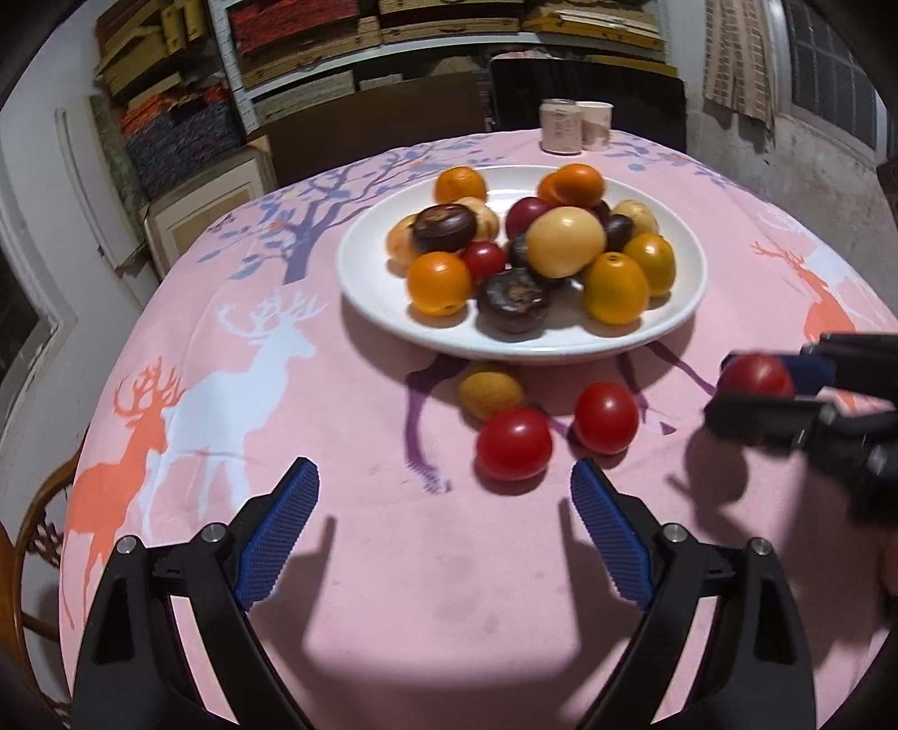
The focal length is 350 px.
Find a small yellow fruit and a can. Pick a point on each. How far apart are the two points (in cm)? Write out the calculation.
Small yellow fruit: pixel (490, 389), depth ≈ 14.4 cm
Can: pixel (558, 127), depth ≈ 40.6 cm
Difference in the image plane ≈ 40.4 cm
Depth difference = 40.6 - 14.4 = 26.2 cm
Distance = √(difference in the image plane² + depth difference²) = √(40.4² + 26.2²) = 48.2 cm
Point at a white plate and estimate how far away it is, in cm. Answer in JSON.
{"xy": [370, 280], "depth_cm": 21.7}
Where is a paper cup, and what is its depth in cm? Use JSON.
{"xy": [596, 125], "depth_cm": 41.0}
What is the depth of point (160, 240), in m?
0.999
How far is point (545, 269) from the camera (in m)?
0.165
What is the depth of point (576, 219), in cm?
15.3
